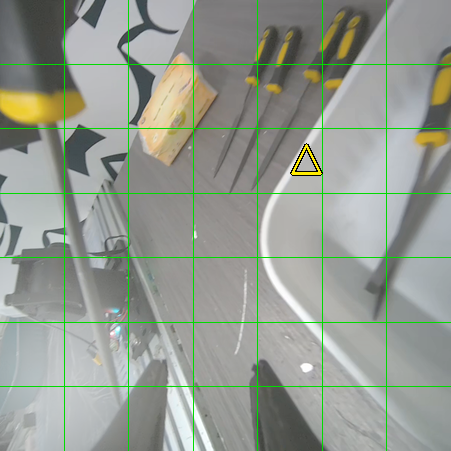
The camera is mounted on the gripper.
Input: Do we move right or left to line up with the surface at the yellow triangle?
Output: Right
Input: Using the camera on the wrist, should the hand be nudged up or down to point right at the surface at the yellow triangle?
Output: Up
